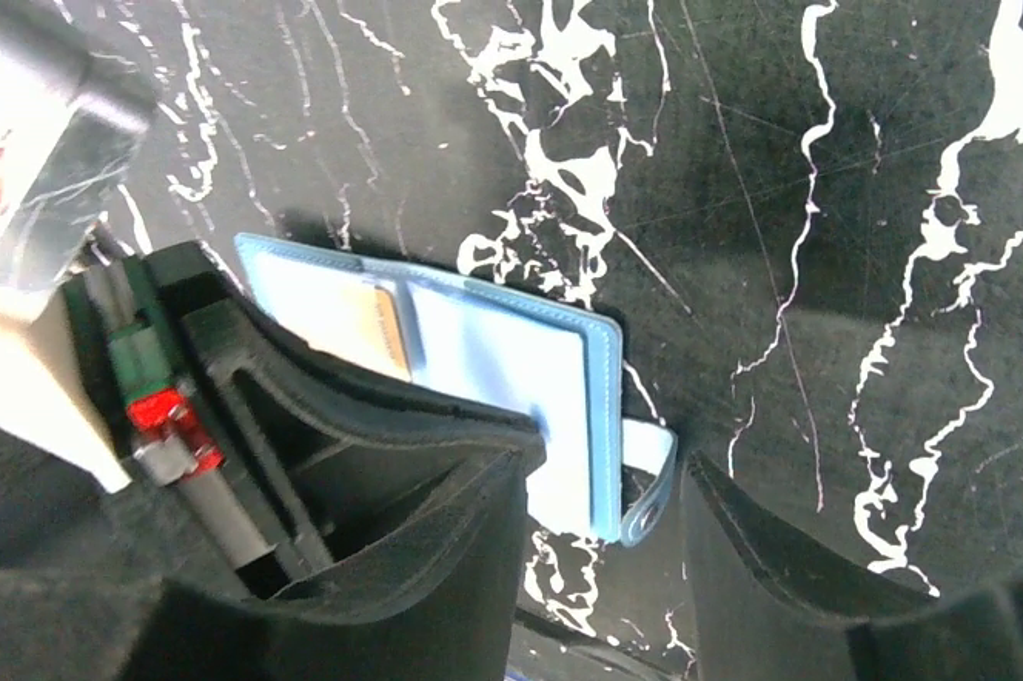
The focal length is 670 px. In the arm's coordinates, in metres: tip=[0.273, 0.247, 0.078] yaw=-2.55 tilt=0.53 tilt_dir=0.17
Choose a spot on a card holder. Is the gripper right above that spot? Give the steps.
Card holder: at (510, 350)
Where the gripper would land: (701, 324)
Offset right in the image ~ -0.061 m
Offset up in the image ~ -0.023 m
Image right, in the arm's axes = (cos(yaw), sin(yaw)) = (cos(-2.55), sin(-2.55)) = (-0.830, -0.558)
Image up, in the arm's axes = (-sin(yaw), cos(yaw)) = (0.558, -0.830)
Move = offset right * image right + offset up * image up = -0.061 * (-0.830, -0.558) + (-0.023) * (0.558, -0.830) = (0.038, 0.053) m
Target = tip + move = (0.273, 0.247) + (0.038, 0.053) = (0.311, 0.300) m
Distance to move = sqrt(0.038**2 + 0.053**2) = 0.065 m
Lined up (within 0.02 m)? 0.065 >= 0.02, so no
